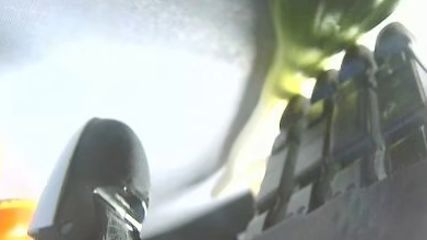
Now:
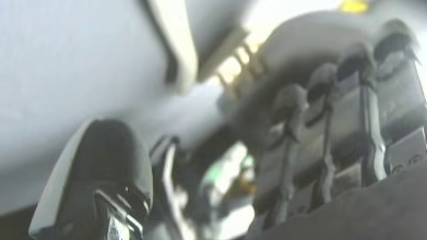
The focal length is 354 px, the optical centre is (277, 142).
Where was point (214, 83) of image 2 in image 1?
[233, 183]
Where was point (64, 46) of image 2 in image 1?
[153, 170]
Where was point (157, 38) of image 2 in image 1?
[217, 161]
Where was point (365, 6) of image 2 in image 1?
hidden
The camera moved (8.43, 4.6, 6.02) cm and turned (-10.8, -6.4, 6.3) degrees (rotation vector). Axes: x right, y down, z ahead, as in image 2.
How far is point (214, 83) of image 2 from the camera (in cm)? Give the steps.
In image 1: (233, 183)
Lens distortion: small
With the camera's turn undone = (233, 183) rotated by (10.8, 6.4, -6.3) degrees = (274, 118)
Parallax in x = 274 - 214 = 60 px
Pixels from centre = 274 - 277 = -3 px
Depth = (focal length * move right - pixels from centre * move ahead) / parallax = (354 * 8.43 - (-3) * 6.02) / 60 = (2984.22 - (-18.06)) / 60 = 3002.28 / 60 = 50.0 cm
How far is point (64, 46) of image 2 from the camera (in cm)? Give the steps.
In image 1: (153, 170)
Lens distortion: small
With the camera's turn undone = (153, 170) rotated by (10.8, 6.4, -6.3) degrees = (196, 114)
Parallax in x = 196 - 64 = 132 px
Pixels from centre = 196 - 277 = -81 px
Depth = (focal length * move right - pixels from centre * move ahead) / parallax = (354 * 8.43 - (-81) * 6.02) / 132 = (2984.22 - (-487.62)) / 132 = 3471.84 / 132 = 26.3 cm
